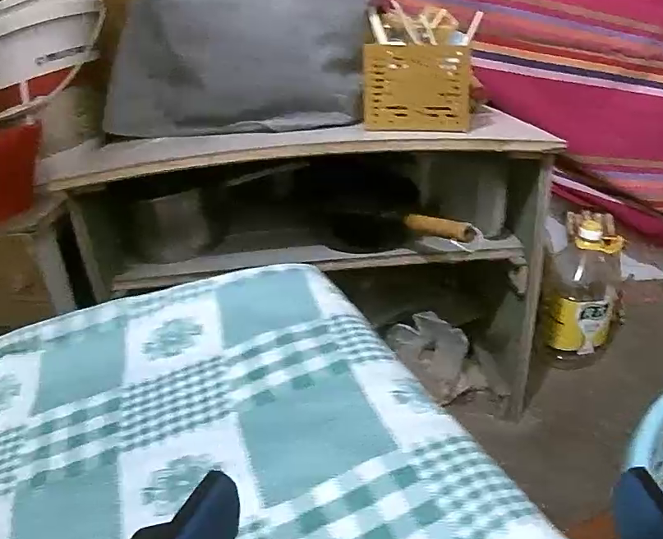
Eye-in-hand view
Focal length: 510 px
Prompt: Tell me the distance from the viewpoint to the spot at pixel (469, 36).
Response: The estimated depth of the spot at pixel (469, 36) from the camera is 693 mm.

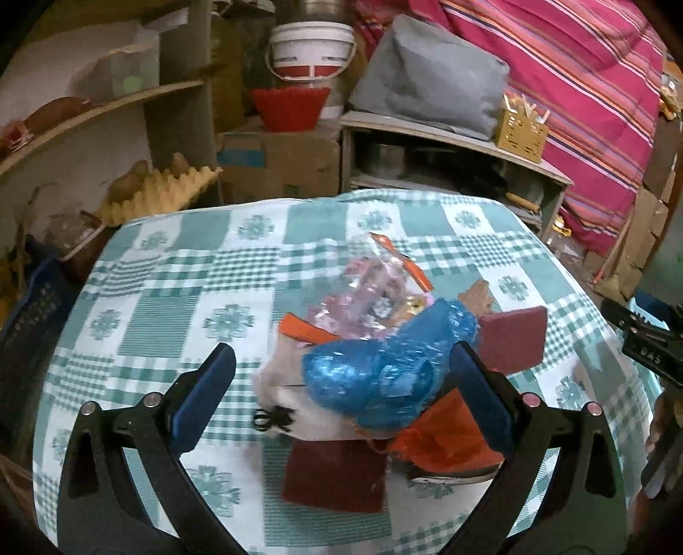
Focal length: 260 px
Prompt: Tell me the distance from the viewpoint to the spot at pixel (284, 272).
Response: The estimated depth of the spot at pixel (284, 272) from the camera is 272 mm.

